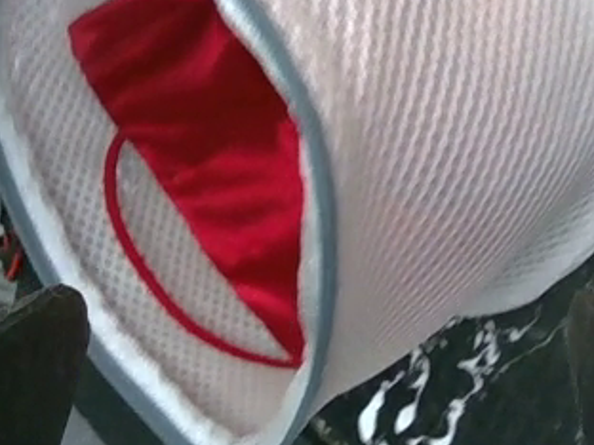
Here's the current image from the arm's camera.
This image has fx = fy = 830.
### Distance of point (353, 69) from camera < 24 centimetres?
Yes.

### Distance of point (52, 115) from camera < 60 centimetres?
Yes.

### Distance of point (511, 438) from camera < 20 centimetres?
No.

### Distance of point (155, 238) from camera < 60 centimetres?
Yes.

